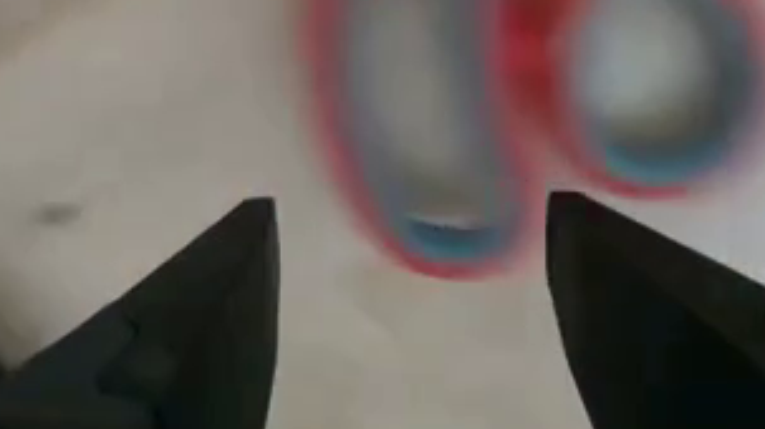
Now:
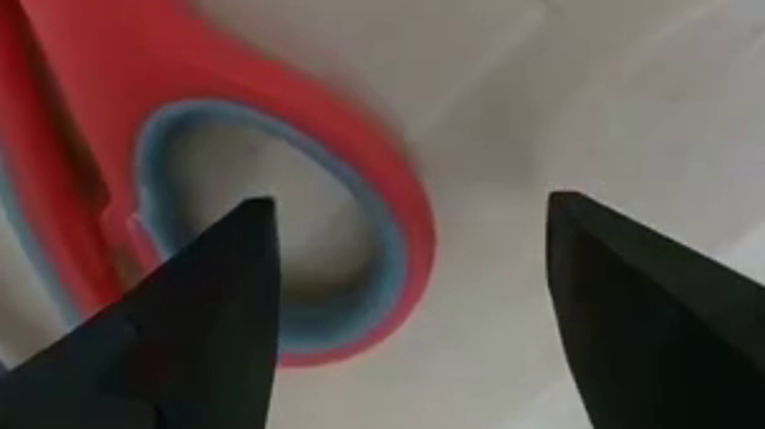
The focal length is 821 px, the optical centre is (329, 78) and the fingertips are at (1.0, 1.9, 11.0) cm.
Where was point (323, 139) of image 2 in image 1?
[735, 4]
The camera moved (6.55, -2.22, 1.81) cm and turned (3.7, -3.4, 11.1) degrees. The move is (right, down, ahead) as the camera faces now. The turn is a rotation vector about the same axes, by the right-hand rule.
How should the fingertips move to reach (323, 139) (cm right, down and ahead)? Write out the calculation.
Same point in image 1: (735, 4)
Lens distortion: small
With the camera's turn undone = (735, 4) rotated by (-3.7, 3.4, -11.1) degrees = (777, -28)
Shift in x = 777 − 323 = 454 px
Pixels from centre = 777 − 329 = 448 px
Depth = (focal length × move right − pixels from centre × move ahead) / shift = (821 × 6.55 − 448 × 1.81) / 454 = (5377.55 − 810.88) / 454 = 4566.67 / 454 = 10.1 cm
Right of the camera = (x − centre x) × depth / focal length = (323 − 329) × 10.1 / 821 = -0.1 cm
Down from the camera = (y − centre y) × depth / focal length = (139 − 78) × 10.1 / 821 = 0.8 cm
From the fingertips = (right, down, depth) − fingertips = (-0.1, 0.8, 10.1) − (1.0, 1.9, 11.0) = (-1.1, -1.1, -0.9) cm
Would closing now pinch that exact spot? maybe
